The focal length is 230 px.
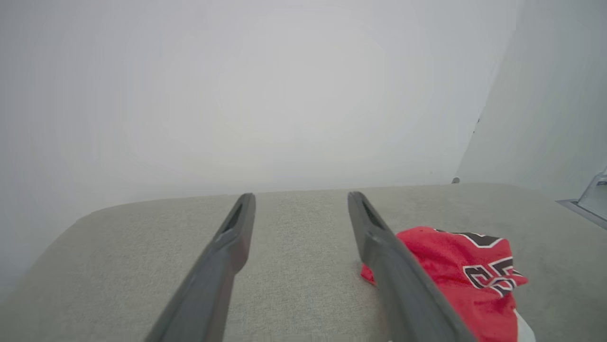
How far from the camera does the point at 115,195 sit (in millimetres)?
548

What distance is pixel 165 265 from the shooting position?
0.31m

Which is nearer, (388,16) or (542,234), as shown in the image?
(542,234)

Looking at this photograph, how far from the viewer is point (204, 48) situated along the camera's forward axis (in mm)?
462

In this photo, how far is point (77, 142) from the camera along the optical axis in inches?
18.83

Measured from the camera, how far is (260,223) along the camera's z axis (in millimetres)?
396

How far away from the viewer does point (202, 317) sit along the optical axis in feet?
0.18

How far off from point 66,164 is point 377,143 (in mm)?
753

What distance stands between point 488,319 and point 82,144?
2.361 ft

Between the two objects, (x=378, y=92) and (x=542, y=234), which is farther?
(x=378, y=92)

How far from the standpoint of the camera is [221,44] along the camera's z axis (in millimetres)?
466

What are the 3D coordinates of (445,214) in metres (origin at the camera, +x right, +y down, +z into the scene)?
(0.276, 0.094, 0.445)

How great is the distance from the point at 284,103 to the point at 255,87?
0.249 ft

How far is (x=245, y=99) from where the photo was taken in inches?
20.61

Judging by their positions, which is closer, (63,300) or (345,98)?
(63,300)

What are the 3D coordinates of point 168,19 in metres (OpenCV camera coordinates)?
(-0.253, -0.275, 0.427)

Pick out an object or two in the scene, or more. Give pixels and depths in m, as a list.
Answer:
- garment [455, 275]: 0.250 m

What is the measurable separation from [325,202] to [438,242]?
8.63 inches
